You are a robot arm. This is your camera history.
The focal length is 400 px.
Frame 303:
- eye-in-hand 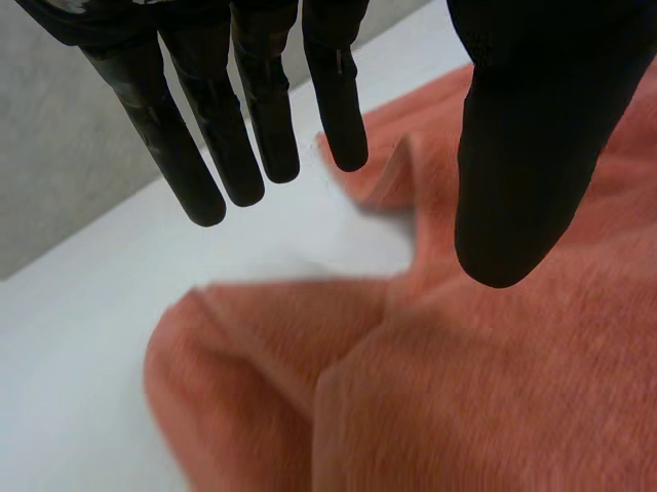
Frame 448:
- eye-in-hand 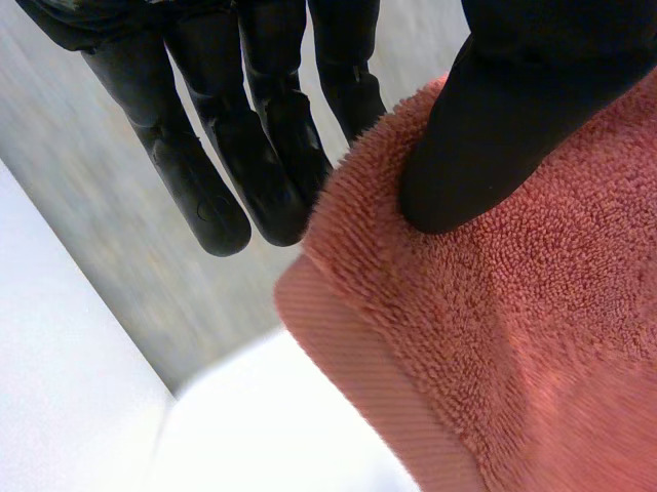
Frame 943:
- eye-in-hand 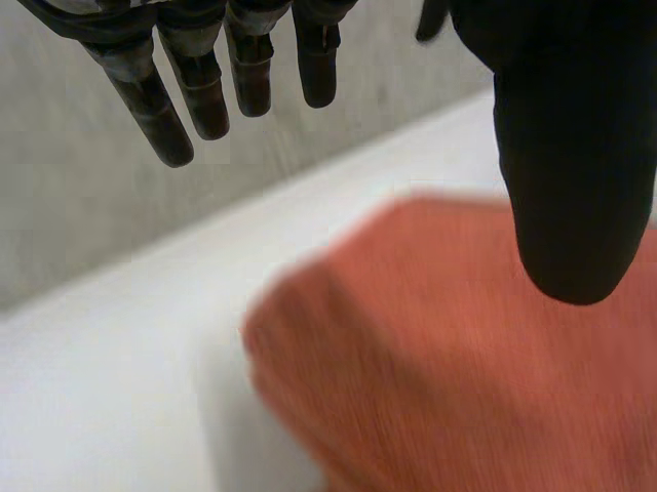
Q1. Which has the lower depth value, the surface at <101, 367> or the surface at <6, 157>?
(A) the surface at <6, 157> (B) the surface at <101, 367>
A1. (B)

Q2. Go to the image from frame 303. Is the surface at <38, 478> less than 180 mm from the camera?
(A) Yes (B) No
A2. (B)

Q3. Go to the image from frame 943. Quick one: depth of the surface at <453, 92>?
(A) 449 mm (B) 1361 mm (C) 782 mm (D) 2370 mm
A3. (C)

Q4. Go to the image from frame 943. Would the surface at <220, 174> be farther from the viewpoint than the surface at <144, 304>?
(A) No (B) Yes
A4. (B)

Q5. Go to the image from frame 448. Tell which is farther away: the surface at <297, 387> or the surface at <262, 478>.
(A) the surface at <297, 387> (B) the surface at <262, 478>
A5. (A)

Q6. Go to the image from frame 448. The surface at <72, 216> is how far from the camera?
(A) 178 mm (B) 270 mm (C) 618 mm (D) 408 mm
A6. (C)

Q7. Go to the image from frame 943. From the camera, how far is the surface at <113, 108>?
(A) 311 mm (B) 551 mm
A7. (B)

